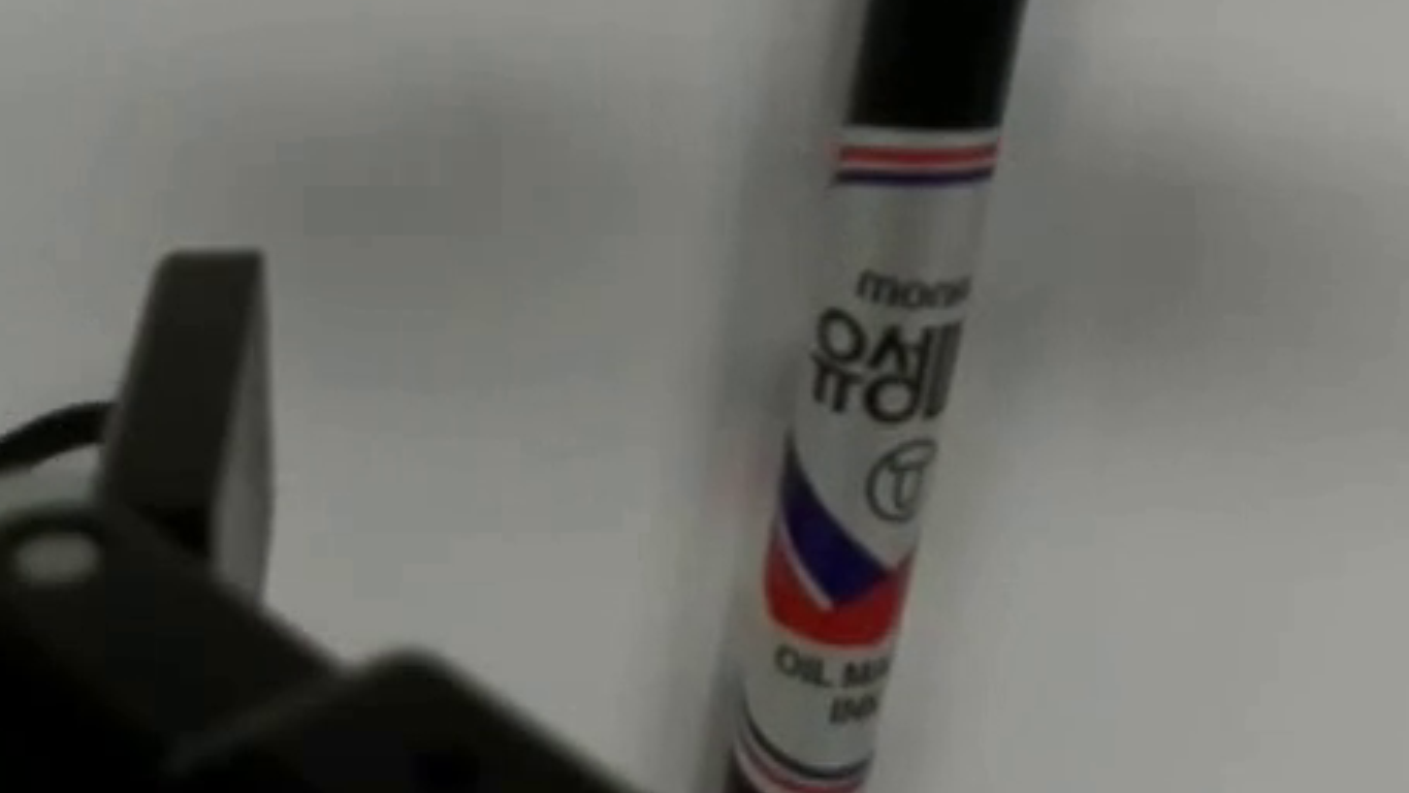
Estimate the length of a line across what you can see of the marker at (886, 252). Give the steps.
Actual size: about 1.5 cm
Opposite edges: (828, 241), (977, 271)
Apparent size = sqrt((977 - 828)^2 + (271 - 241)^2) = 152 px
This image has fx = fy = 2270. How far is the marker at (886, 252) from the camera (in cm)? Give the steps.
Depth = focal length * actual size / apparent size = 2270 * 1.5 / 152 = 22.4 cm
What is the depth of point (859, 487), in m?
0.232
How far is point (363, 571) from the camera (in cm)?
25.7
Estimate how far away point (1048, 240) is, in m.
0.242
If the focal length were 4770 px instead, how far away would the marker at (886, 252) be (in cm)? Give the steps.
Depth = focal length * actual size / apparent size = 4770 * 1.5 / 152 = 47.1 cm
